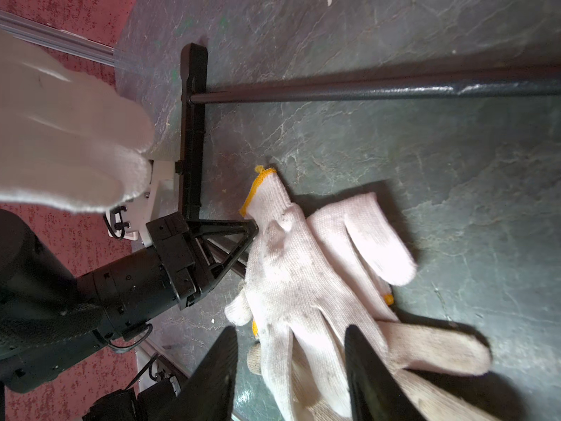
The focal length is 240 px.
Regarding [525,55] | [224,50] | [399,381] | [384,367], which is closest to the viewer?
[384,367]

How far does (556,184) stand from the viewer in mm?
115

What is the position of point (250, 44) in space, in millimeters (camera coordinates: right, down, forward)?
(-33, -176, 266)

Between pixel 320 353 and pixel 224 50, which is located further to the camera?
pixel 224 50

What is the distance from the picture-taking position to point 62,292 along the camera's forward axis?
0.156m

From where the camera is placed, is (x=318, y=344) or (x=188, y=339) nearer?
(x=318, y=344)

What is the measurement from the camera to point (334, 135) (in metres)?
0.201

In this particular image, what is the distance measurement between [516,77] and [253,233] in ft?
0.734

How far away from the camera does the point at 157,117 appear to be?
46.6 cm

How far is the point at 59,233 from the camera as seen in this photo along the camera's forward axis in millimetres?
606

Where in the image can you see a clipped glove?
(48, 128)

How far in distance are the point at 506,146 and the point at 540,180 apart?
0.075 ft

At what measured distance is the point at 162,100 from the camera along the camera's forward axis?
44.7cm

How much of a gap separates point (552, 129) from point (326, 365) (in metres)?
0.181

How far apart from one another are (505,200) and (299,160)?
15.5cm

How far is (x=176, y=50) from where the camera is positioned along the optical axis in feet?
1.288

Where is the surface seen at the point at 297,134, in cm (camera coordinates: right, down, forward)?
(1.8, -7.0, 22.9)

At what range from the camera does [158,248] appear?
18.7cm
